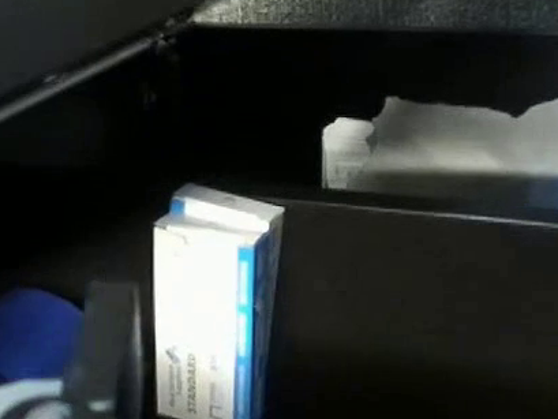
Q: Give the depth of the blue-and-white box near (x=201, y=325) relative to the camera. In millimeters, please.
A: around 515 mm
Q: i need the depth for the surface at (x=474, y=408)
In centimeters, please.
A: around 50.7 cm
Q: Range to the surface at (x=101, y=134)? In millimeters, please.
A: around 770 mm
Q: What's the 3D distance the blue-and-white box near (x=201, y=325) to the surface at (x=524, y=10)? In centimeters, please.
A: around 54.5 cm
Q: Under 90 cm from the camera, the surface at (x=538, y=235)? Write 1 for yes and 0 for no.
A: 1
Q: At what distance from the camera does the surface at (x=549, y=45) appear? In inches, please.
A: around 31.6 in
